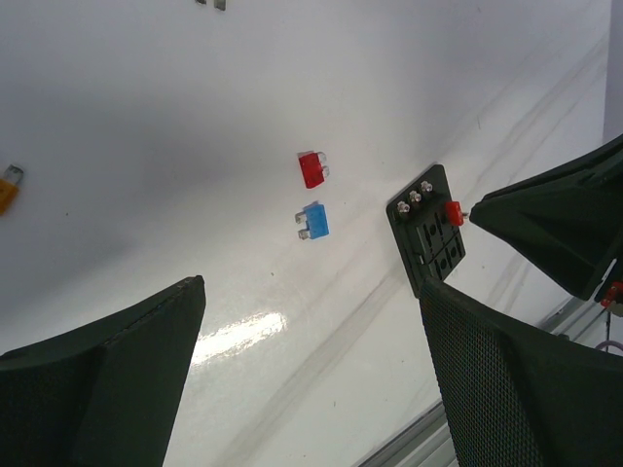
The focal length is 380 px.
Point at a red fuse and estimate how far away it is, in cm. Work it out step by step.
Location: (314, 167)
Opposite edges: (310, 152), (319, 184)
Size in pixels = √((319 − 310)² + (184 − 152)²) = 33 px
True size ≈ 1.9 cm
Distance from the camera = focal length × true size ÷ size in pixels = 380 × 1.9 ÷ 33 = 21.9 cm
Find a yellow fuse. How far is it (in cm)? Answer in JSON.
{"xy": [14, 174], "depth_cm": 13.8}
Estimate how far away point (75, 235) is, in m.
0.153
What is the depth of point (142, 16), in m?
0.159
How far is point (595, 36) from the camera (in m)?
0.491
